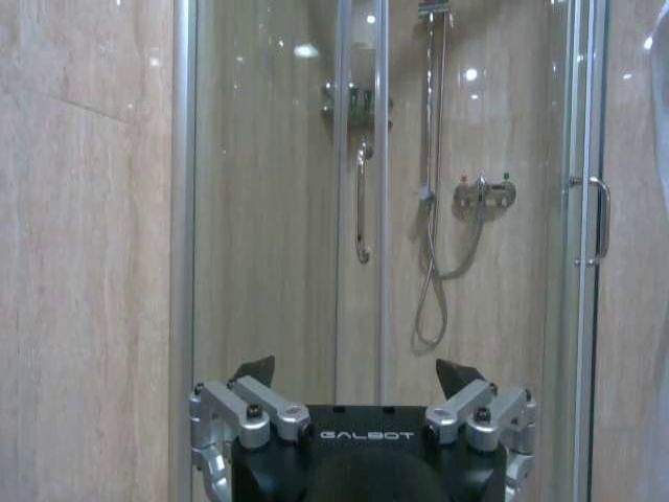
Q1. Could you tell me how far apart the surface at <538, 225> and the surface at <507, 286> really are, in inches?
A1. approx. 7.8 in

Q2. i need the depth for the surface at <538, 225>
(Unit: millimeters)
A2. approx. 1234 mm

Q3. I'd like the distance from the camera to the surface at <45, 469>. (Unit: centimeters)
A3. approx. 55.2 cm

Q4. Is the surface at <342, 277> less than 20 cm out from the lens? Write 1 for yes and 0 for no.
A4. 0

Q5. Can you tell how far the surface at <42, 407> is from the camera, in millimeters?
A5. approx. 546 mm

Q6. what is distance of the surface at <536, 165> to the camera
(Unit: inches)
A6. approx. 49.1 in

